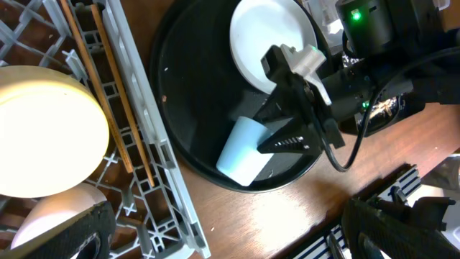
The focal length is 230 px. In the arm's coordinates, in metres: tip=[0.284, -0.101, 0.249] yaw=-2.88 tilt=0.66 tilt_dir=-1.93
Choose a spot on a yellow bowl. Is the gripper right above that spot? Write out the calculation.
Yellow bowl: at (44, 129)
Going straight down, the gripper lands at: (155, 166)
Offset right in the image ≈ -0.100 m
Offset up in the image ≈ 0.038 m
Image right, in the arm's axes = (cos(yaw), sin(yaw)) = (cos(-2.88), sin(-2.88)) = (-0.966, -0.259)
Image up, in the arm's axes = (-sin(yaw), cos(yaw)) = (0.259, -0.966)
Move = offset right * image right + offset up * image up = -0.100 * (-0.966, -0.259) + 0.038 * (0.259, -0.966) = (0.106, -0.011) m
New position = tip + move = (0.284, -0.101) + (0.106, -0.011) = (0.390, -0.112) m
Distance to move = sqrt(0.106^2 + (-0.011)^2) = 0.107 m
Lined up (within 0.02 m)? 0.107 >= 0.02, so no
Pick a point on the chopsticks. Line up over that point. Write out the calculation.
Chopsticks: at (121, 88)
Going straight down, the gripper lands at: (155, 166)
Offset right in the image ≈ -0.046 m
Offset up in the image ≈ 0.099 m
Image right, in the arm's axes = (cos(yaw), sin(yaw)) = (cos(-2.88), sin(-2.88)) = (-0.966, -0.259)
Image up, in the arm's axes = (-sin(yaw), cos(yaw)) = (0.259, -0.966)
Move = offset right * image right + offset up * image up = -0.046 * (-0.966, -0.259) + 0.099 * (0.259, -0.966) = (0.070, -0.084) m
New position = tip + move = (0.284, -0.101) + (0.070, -0.084) = (0.354, -0.185) m
Distance to move = sqrt(0.070^2 + (-0.084)^2) = 0.109 m
Lined up before the move (within 0.02 m)? 0.109 >= 0.02, so no
